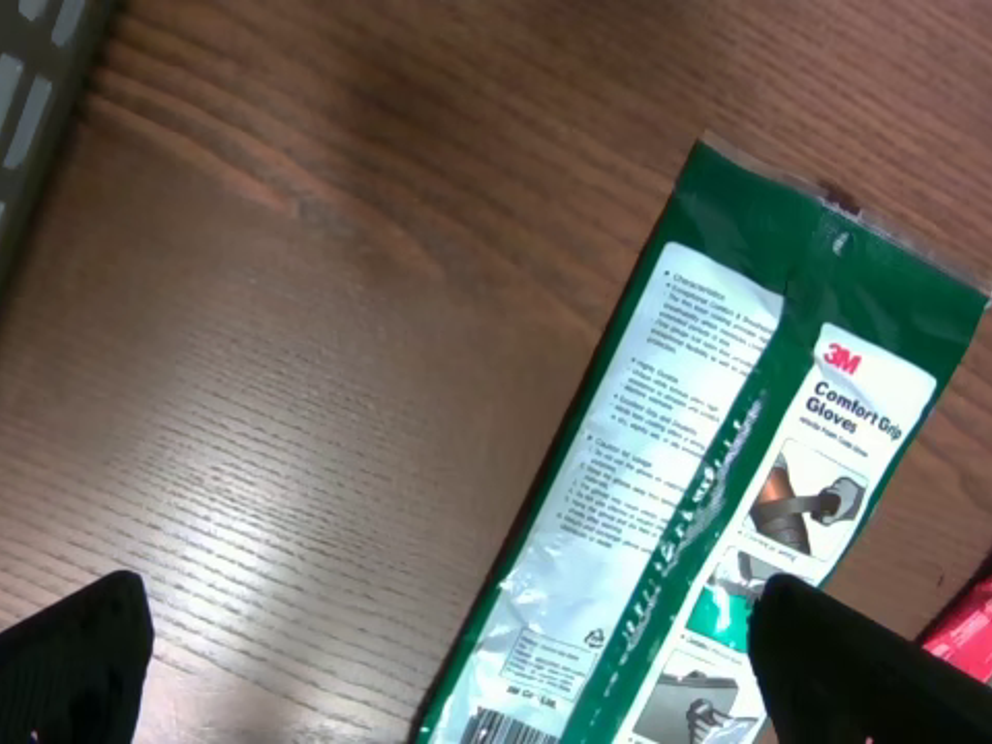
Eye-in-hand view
What's the lateral misalignment of the teal pack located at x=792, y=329 relative to the jaws in centimetres? Roughly is fine. Just the number. Count right as positive.
13
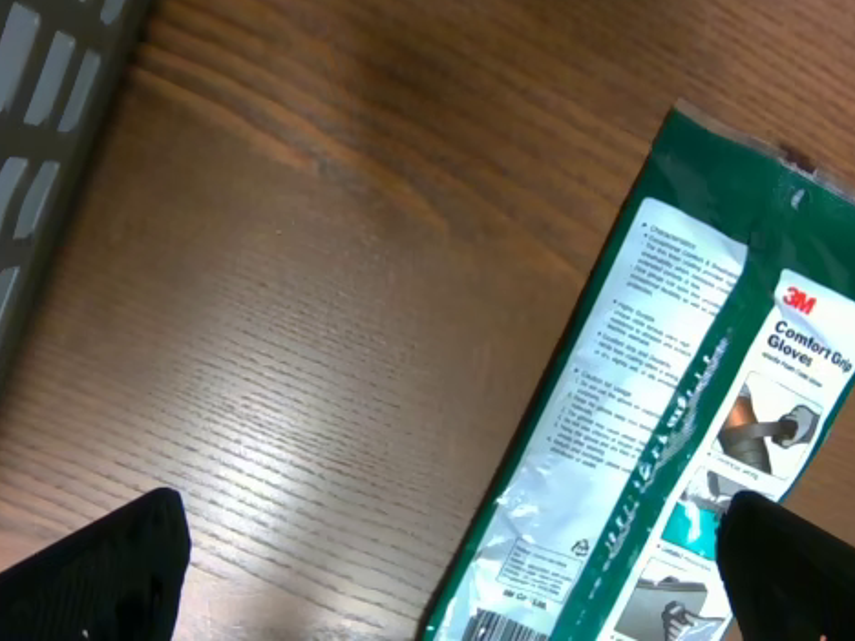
What's the lateral misalignment of the long green pack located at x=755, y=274 relative to the jaws in centimetres? Roughly is fine. Just the number. Count right as positive.
13
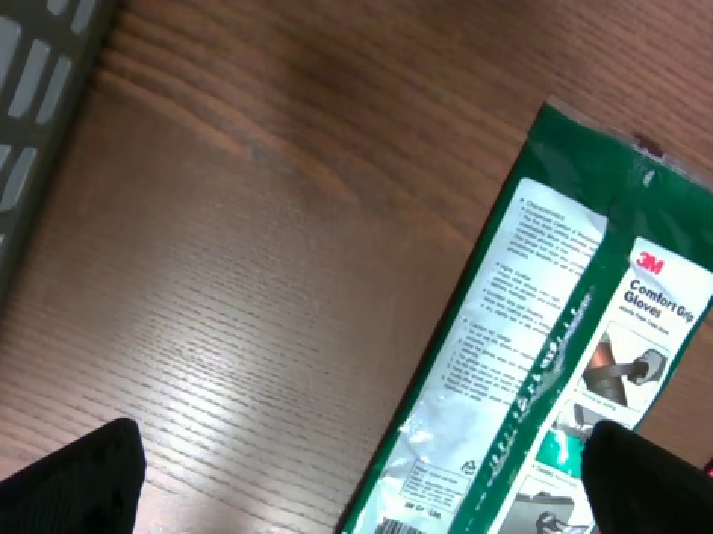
What's the lateral misalignment of the green glove pack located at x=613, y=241 relative to the jaws in centimetres? Roughly is fine. Just the number. Use signs: + is right.
13
